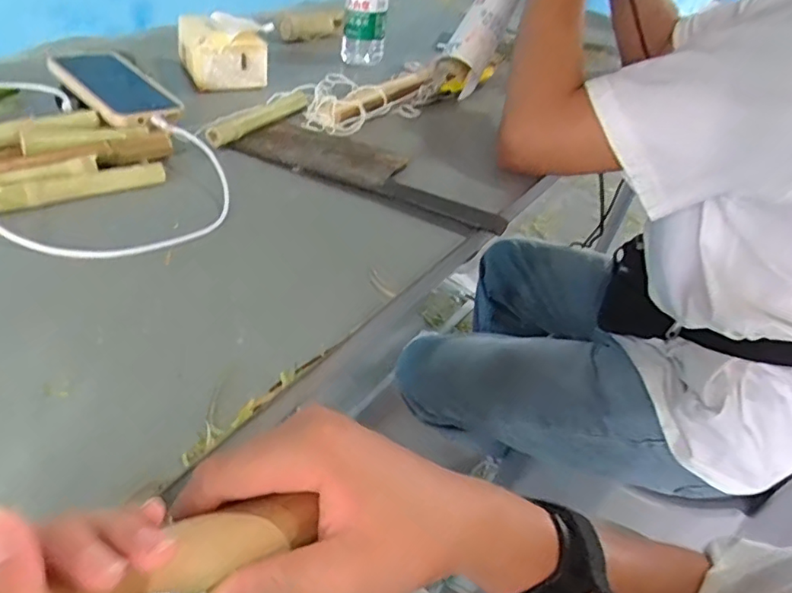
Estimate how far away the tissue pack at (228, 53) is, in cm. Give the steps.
Edges: (178, 53), (268, 53)
Actual size ≈ 11.9 cm
Apparent size = 268 − 178 = 90 px
Focal length ≈ 560 px
Depth = focal length × actual size ÷ apparent size = 560 × 11.9 ÷ 90 = 74.0 cm
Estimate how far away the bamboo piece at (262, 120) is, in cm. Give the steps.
Edges: (206, 140), (307, 95)
Actual size ≈ 12.4 cm
Apparent size = √((307 − 206)² + (140 − 95)²) = 111 px
Depth = focal length × actual size ÷ apparent size = 560 × 12.4 ÷ 111 = 62.6 cm
